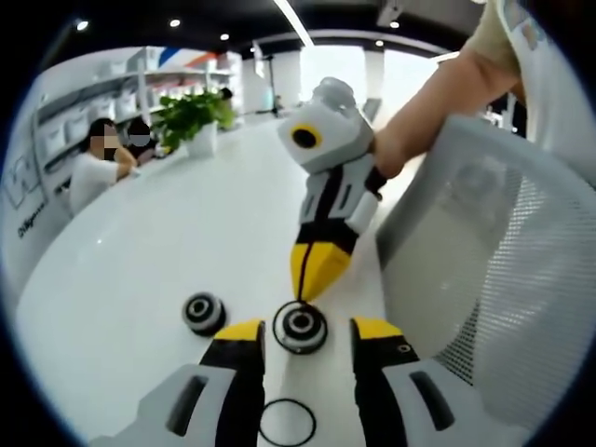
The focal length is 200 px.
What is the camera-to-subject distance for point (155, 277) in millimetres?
208

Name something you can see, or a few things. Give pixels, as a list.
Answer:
- loose rubber ring (287, 422)

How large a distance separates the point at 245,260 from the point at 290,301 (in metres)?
0.082

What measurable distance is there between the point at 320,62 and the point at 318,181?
5.236 metres

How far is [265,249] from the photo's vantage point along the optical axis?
0.246 m

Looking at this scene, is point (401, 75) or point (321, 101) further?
point (401, 75)

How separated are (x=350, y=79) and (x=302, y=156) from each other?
16.949ft

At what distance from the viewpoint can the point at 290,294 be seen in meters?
0.191

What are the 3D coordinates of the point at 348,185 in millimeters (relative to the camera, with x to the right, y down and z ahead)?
(37, -36, 159)

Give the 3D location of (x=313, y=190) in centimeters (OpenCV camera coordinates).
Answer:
(0.9, -3.9, 19.8)

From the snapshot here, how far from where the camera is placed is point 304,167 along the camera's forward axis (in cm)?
19.4

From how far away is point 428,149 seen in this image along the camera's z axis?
20.1cm

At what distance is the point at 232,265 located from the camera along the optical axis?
0.225m

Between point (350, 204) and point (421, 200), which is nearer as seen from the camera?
point (350, 204)

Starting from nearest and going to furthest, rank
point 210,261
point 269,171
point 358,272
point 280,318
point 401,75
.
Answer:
point 280,318 < point 358,272 < point 210,261 < point 269,171 < point 401,75

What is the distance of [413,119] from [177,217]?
417mm

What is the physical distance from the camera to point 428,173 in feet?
0.674

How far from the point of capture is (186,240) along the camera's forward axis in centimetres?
26.8
